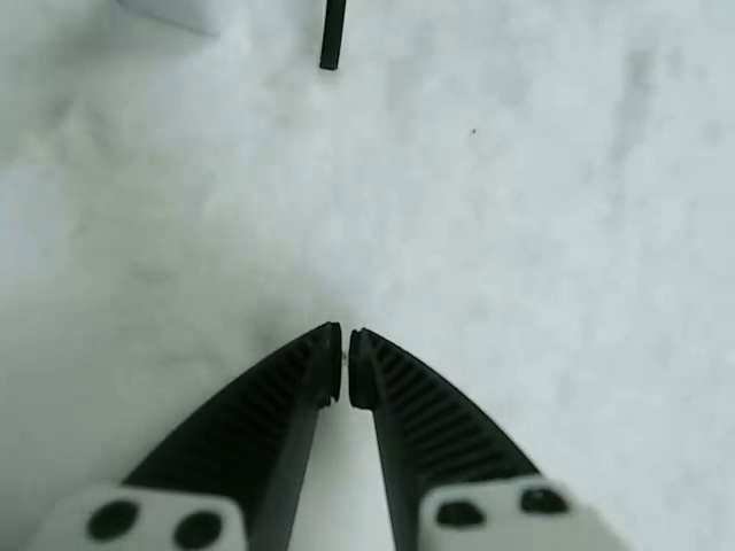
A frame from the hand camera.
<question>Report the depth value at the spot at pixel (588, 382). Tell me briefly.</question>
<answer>Roughly 13.8 centimetres from the viewpoint.</answer>
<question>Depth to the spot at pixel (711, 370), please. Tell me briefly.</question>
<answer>About 13.9 centimetres from the camera.</answer>
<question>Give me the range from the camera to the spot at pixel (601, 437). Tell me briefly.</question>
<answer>Approximately 13.7 centimetres.</answer>
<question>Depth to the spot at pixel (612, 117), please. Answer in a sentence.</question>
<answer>It's 14.5 centimetres away.</answer>
